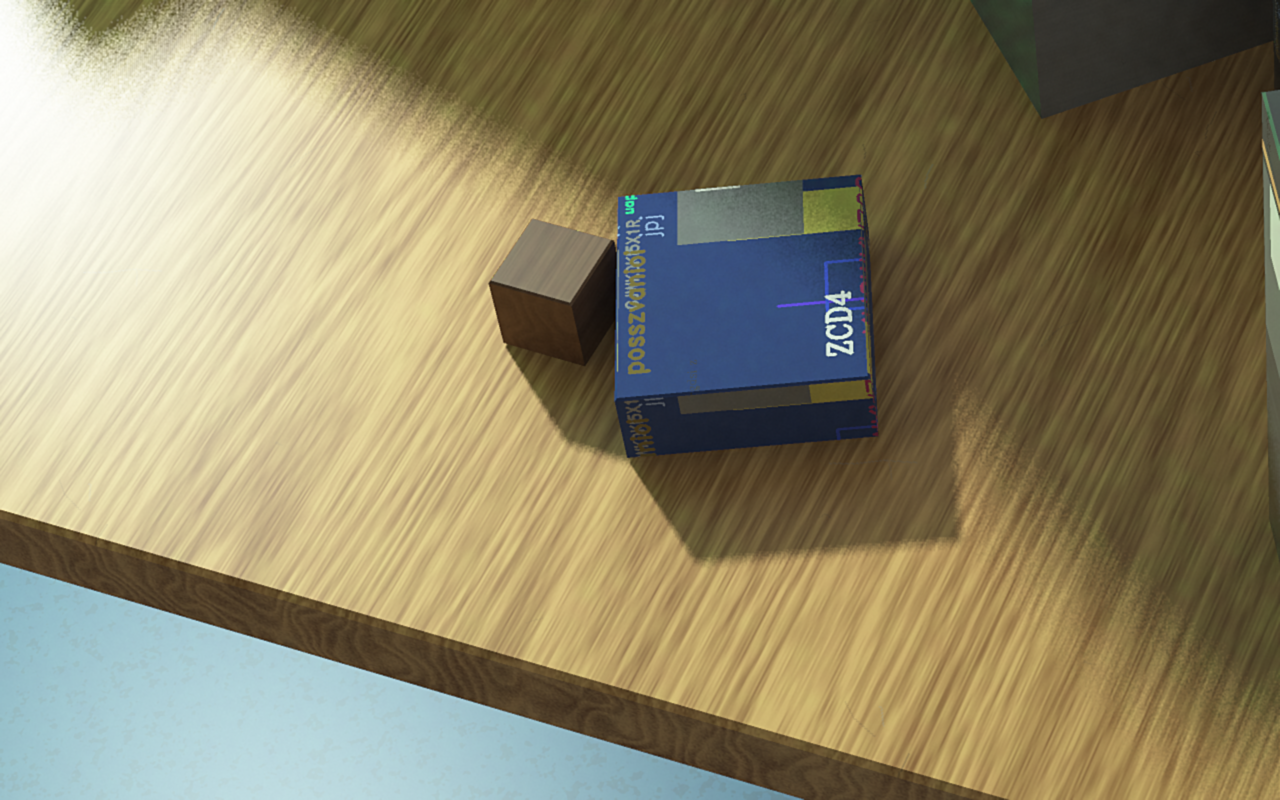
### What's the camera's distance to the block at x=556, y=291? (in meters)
1.129 m.

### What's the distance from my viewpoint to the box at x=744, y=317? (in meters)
1.113 m.

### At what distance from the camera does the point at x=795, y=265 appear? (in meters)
1.124 m.

